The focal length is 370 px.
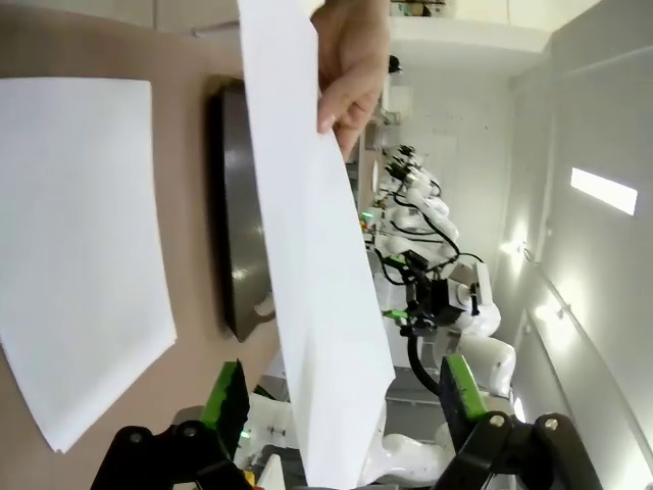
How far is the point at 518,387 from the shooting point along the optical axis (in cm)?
379.5

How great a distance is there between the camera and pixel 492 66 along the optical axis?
3984 millimetres

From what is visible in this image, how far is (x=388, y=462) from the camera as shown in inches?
30.61

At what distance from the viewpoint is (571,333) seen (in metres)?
2.818

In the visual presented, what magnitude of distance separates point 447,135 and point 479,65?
1.073 m

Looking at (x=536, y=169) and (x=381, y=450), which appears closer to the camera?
(x=381, y=450)

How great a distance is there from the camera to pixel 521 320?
4.082 m

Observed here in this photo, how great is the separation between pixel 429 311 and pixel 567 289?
10.702ft

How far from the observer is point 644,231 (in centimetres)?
189.7

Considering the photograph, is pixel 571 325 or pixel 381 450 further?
pixel 571 325

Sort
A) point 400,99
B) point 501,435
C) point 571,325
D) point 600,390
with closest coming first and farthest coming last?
point 501,435 → point 600,390 → point 571,325 → point 400,99

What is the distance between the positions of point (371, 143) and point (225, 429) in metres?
2.147

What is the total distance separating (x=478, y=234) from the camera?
5046 millimetres

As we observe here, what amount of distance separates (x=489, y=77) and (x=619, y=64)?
2.441 metres

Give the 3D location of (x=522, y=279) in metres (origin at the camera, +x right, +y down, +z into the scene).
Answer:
(2.489, 0.377, 4.179)

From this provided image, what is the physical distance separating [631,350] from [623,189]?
122.5 centimetres

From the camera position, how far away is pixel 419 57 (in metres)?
4.134

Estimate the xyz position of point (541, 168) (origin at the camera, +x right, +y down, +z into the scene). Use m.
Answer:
(2.509, -0.930, 3.707)

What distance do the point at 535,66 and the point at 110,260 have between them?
4.901m

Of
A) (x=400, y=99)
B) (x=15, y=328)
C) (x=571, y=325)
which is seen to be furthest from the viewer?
(x=400, y=99)

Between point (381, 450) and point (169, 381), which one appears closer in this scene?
point (169, 381)

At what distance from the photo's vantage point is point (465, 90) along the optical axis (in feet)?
14.537

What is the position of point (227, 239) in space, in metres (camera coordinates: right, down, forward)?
(-0.129, -0.013, 0.476)
